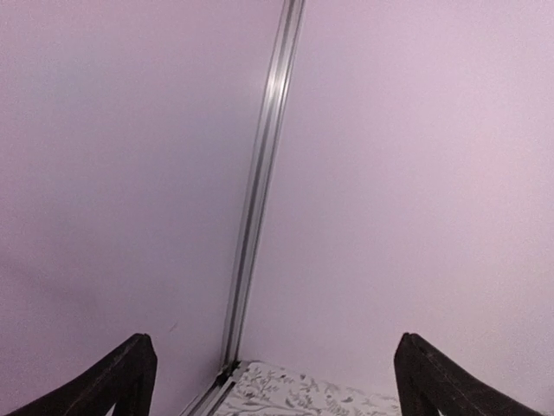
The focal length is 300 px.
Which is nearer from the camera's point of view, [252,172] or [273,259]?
[252,172]

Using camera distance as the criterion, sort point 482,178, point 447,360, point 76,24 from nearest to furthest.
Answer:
point 447,360, point 76,24, point 482,178

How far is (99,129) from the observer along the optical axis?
19.6cm

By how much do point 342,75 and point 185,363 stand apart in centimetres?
54.8

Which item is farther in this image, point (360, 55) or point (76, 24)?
point (360, 55)

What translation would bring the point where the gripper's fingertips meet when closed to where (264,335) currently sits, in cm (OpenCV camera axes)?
(-2.1, 21.8, 47.3)

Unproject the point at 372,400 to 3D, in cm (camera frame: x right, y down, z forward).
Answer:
(19.8, 39.7, 48.4)

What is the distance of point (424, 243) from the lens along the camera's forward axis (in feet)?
1.499

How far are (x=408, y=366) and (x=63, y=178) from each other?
22.9cm

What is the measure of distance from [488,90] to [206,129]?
46.6 cm

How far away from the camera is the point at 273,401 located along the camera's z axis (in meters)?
0.463

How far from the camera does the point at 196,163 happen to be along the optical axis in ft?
1.131

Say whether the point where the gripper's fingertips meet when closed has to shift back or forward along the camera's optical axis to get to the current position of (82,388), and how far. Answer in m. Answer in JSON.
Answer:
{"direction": "back", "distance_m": 0.039}

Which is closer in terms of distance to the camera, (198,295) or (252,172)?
(198,295)

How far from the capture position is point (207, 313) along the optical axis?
462 mm

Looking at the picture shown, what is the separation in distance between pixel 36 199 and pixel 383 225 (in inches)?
18.62

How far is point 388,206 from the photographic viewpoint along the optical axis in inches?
18.51

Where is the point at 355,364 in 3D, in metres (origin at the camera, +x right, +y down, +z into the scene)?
(0.160, 0.317, 0.514)

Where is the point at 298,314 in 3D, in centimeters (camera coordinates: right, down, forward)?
(4.5, 21.0, 53.9)

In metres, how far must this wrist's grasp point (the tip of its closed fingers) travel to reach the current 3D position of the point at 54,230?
0.183

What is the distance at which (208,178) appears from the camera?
38.0 cm

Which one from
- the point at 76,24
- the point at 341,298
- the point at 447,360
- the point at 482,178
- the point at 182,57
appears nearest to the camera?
the point at 447,360

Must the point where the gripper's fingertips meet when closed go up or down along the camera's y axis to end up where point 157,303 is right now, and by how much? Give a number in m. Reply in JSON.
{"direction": "down", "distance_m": 0.068}

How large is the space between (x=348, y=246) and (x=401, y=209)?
0.111m

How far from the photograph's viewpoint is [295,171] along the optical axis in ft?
1.682

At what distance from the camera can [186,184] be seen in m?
0.333

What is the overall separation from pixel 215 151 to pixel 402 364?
1.124 ft
